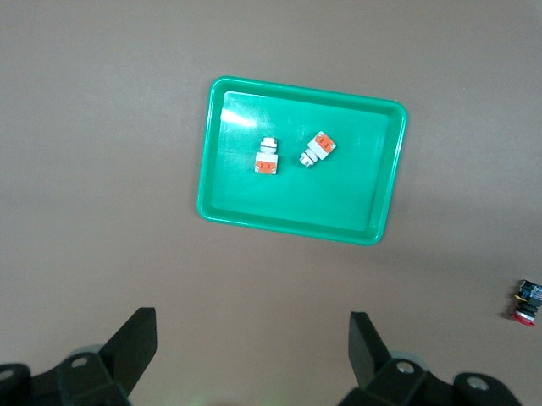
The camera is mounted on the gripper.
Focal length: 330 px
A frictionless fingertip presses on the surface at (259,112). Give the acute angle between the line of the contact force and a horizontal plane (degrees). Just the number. 89
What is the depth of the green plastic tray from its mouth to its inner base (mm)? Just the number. 23
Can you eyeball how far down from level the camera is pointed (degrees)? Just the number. 80
